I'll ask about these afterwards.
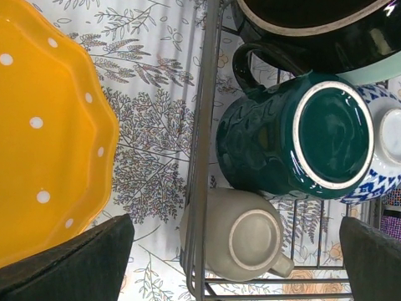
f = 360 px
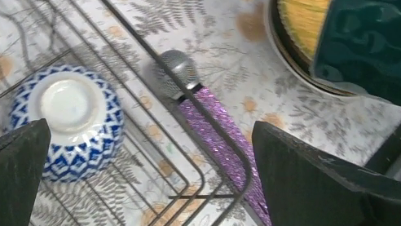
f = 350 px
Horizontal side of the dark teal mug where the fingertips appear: left
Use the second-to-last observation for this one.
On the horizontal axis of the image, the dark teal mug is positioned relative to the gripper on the right.
